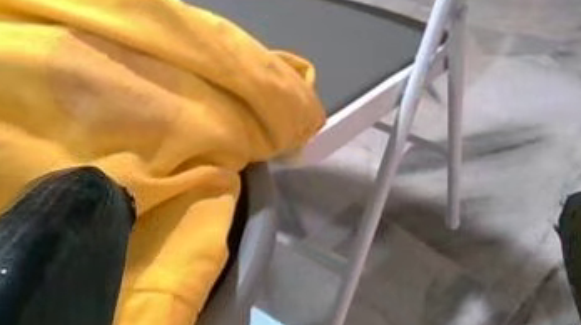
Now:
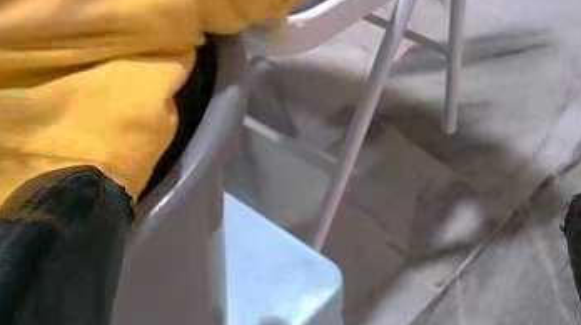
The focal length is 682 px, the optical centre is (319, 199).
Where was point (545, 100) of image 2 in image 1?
[543, 194]
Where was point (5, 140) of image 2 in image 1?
hidden
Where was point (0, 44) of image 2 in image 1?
hidden
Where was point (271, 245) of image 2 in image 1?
out of view
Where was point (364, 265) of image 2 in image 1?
out of view
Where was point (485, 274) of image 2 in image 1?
out of view
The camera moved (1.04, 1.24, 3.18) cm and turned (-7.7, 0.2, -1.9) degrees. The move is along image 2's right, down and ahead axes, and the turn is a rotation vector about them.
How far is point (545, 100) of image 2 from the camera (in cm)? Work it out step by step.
In image 1: (543, 194)
Lens distortion: small
With the camera's turn undone = (543, 194) rotated by (7.7, -0.2, 1.9) degrees = (544, 109)
Disparity in y = 109 - 100 = 9 px, too small to triangulate
Depth by eye ≈ 122.2 cm
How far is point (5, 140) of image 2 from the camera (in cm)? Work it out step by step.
In image 1: hidden, so can't triangulate
Depth by eye ≈ 24.2 cm
